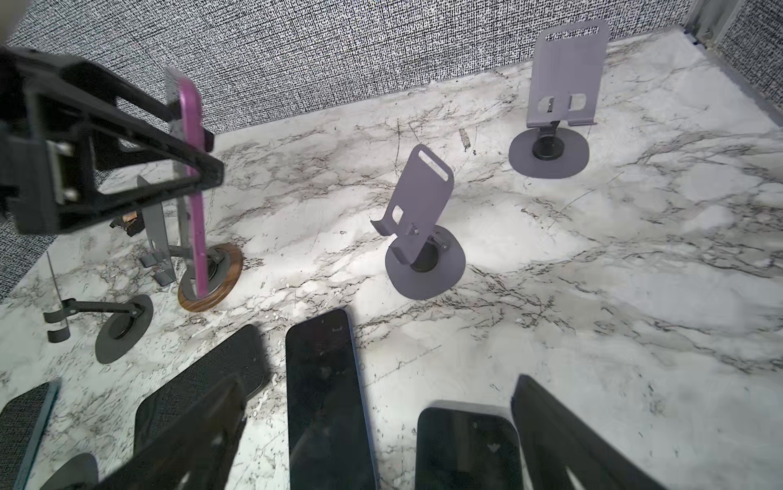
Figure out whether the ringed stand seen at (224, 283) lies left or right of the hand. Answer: That's left.
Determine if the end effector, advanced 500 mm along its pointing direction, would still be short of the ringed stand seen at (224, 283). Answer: no
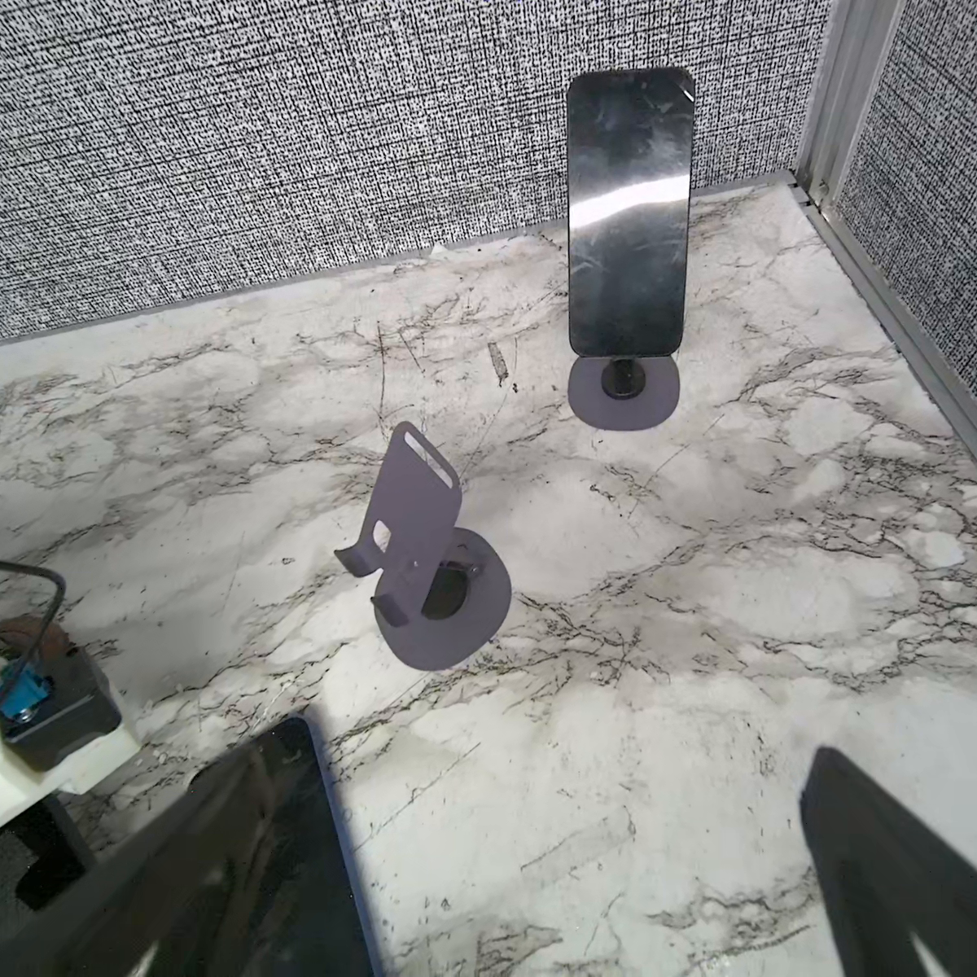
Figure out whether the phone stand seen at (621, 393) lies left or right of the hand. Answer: That's right.
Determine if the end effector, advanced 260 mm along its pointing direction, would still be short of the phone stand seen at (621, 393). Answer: yes
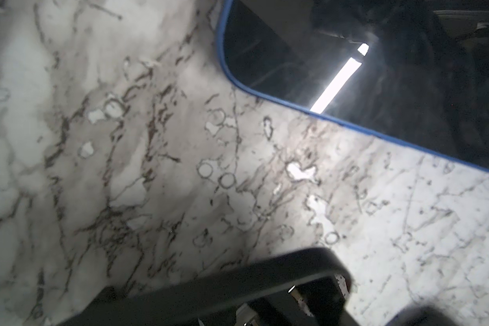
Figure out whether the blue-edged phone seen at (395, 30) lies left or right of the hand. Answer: That's right.
